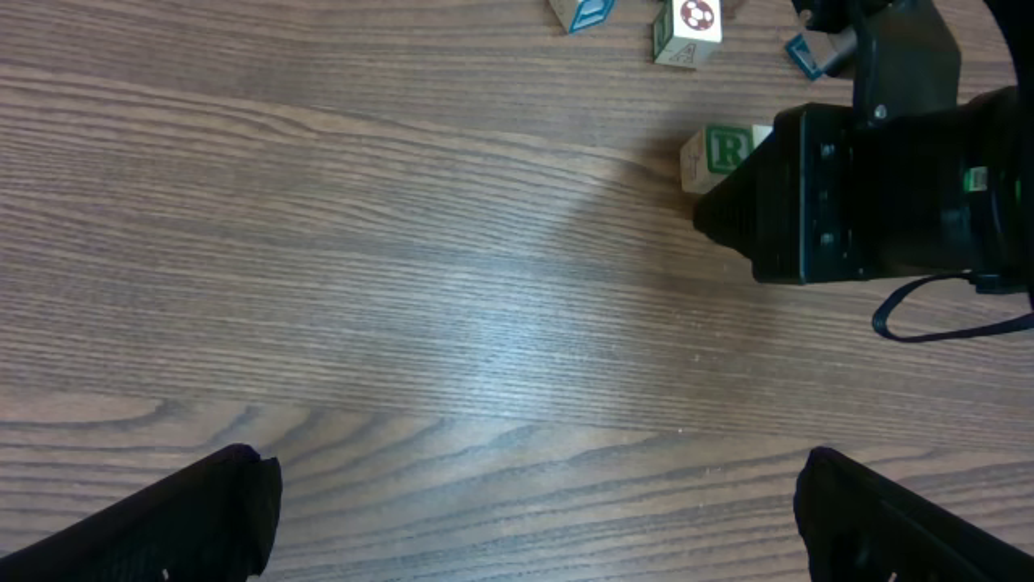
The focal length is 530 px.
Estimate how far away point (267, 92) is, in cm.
28.6
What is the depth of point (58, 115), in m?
0.265
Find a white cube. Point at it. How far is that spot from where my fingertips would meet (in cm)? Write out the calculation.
Where the fingertips would meet: at (513, 478), depth ≈ 9.5 cm
White cube: at (687, 25), depth ≈ 30.6 cm
Ahead = object depth − fingertip depth = 30.6 − 9.5 = 21.1 cm
Right of the fingertips ≈ 10.0 cm
Down from the fingertips ≈ -19.0 cm
Total distance = √(ahead² + right² + down²) = √(21.1² + 10.0² + (-19.0)²) = 30.1 cm
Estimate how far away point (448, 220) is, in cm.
29.1
